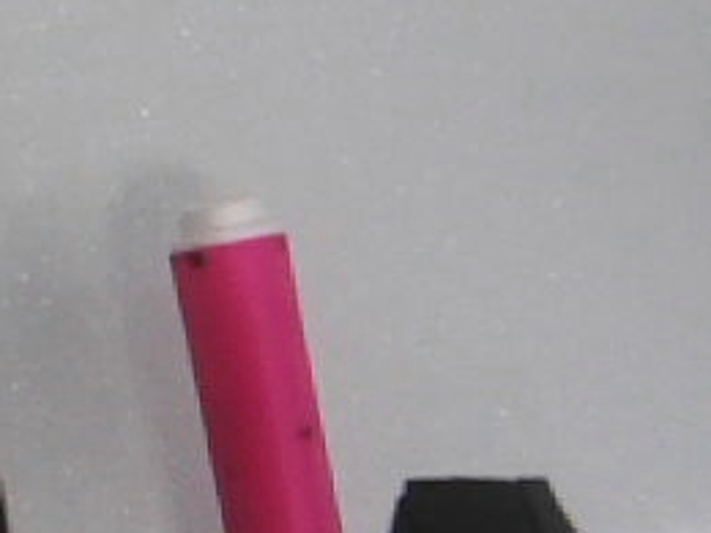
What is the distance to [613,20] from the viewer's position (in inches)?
7.70

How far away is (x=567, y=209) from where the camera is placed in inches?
7.60

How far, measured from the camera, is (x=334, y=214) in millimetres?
186

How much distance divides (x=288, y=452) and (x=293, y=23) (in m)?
0.060

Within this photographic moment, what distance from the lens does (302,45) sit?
0.610 ft

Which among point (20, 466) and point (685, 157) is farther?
point (685, 157)

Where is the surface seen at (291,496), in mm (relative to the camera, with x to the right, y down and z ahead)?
(-8, 29, 169)

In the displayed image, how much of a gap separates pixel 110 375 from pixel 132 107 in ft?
0.120

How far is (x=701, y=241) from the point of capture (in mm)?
197

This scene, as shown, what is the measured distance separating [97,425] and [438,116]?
0.064m

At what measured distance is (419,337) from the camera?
0.188m

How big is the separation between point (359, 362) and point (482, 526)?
0.077 metres

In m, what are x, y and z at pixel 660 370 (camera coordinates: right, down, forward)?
(0.043, 0.015, 0.195)

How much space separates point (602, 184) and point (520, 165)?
0.012 meters

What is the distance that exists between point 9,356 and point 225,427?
0.032 metres

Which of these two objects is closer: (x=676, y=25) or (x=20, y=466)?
(x=20, y=466)

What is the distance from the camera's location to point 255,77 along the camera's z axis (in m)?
0.185

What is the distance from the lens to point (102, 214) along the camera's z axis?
180 mm

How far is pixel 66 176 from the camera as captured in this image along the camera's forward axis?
17.9 cm

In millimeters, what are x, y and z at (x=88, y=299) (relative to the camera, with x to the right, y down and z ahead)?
(-36, 4, 179)
